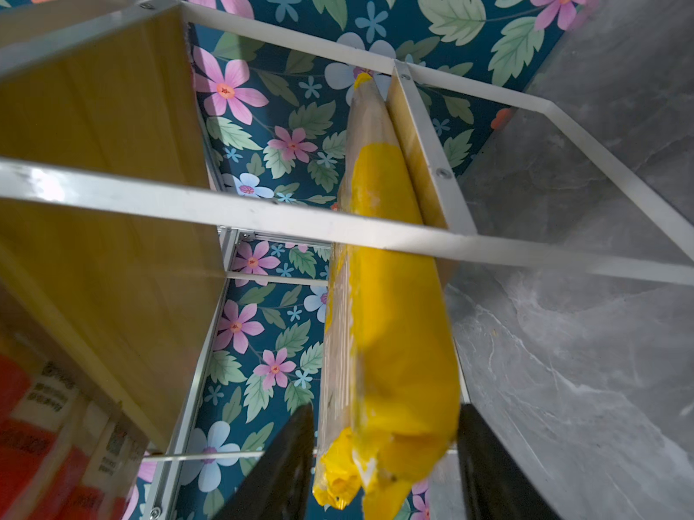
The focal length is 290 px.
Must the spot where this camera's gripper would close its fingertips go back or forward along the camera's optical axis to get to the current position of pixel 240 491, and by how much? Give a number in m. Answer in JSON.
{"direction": "back", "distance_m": 0.031}

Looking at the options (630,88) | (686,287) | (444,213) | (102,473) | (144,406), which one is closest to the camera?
(444,213)

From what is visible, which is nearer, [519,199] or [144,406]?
[144,406]

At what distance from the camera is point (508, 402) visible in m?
0.286

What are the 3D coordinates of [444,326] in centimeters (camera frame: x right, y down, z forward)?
(3.0, 1.9, 8.7)

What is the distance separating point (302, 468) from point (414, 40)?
364 millimetres

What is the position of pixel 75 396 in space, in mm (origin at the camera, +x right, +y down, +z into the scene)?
(-153, 73, 191)

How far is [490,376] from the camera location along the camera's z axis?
31.9 cm

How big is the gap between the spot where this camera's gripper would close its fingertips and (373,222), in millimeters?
60

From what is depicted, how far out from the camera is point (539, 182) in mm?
266

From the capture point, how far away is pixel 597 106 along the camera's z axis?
0.210 meters

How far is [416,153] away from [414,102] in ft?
0.185

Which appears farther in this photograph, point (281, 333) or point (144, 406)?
point (281, 333)

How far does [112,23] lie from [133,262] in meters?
0.126

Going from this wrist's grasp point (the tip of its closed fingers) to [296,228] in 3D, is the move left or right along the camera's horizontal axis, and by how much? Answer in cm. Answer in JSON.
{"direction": "left", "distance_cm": 2.7}

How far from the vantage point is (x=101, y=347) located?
189 mm

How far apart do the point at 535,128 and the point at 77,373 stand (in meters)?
0.401

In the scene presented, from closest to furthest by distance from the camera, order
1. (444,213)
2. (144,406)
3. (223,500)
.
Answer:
(444,213), (144,406), (223,500)

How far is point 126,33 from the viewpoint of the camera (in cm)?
17.3

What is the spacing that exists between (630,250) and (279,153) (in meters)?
0.441

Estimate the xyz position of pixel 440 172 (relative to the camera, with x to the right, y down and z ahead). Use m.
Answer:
(0.046, -0.040, 0.135)

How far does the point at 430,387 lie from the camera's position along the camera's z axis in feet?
0.247

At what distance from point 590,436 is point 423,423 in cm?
21.8

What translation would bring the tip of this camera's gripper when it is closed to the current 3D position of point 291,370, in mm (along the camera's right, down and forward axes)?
(-109, 145, 474)

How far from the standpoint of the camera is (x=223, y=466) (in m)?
0.501

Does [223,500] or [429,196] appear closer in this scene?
[429,196]

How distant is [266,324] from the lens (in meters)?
0.594
